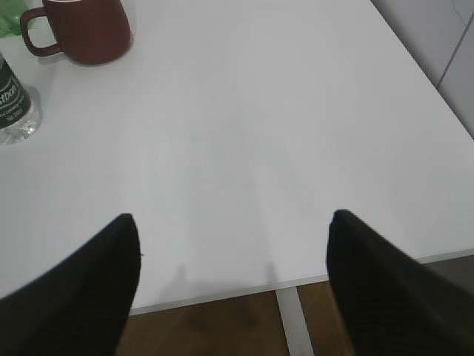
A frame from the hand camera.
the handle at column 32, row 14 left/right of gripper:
left
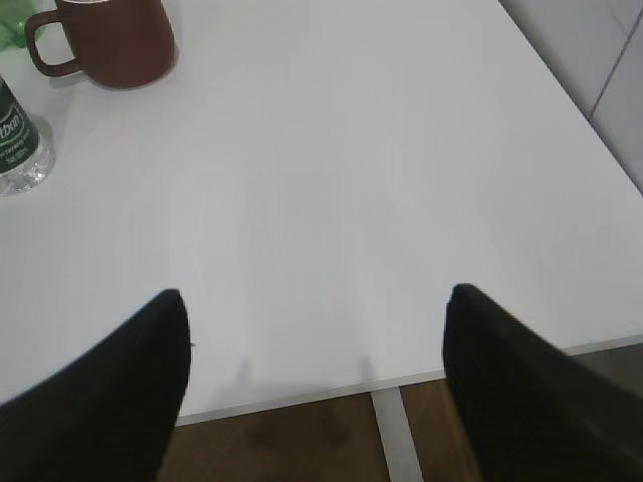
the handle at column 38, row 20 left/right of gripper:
left
